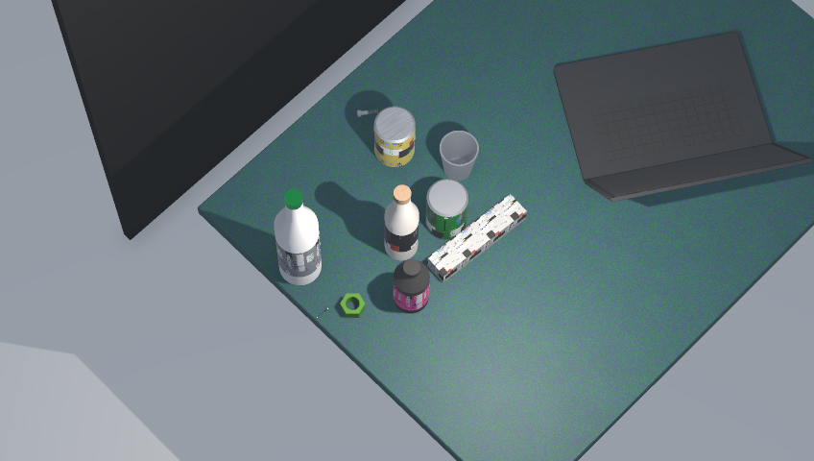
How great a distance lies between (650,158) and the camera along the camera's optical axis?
3618 mm

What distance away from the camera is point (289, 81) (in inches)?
168.14

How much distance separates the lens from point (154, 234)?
4.226 m

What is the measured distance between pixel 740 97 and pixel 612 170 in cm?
28.6

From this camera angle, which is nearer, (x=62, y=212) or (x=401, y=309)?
(x=401, y=309)

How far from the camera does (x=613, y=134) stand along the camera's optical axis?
143.11 inches

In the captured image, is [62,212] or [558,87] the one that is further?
[62,212]

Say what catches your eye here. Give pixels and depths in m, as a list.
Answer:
- can [395, 136]: 3.521 m
- bottle [401, 225]: 3.410 m

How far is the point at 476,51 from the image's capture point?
12.186 feet

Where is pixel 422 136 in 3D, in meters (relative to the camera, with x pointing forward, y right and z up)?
(3.644, 0.029, 0.173)

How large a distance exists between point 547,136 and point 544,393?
497 millimetres

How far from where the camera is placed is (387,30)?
442.6 cm

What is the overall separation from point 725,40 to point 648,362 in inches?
25.95

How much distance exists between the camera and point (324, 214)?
11.747 ft

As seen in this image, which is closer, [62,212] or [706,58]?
[706,58]

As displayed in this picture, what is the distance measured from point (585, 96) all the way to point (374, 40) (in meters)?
0.868

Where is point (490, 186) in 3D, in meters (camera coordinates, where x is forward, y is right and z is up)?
(3.606, 0.152, 0.080)

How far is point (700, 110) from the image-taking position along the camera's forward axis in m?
3.656
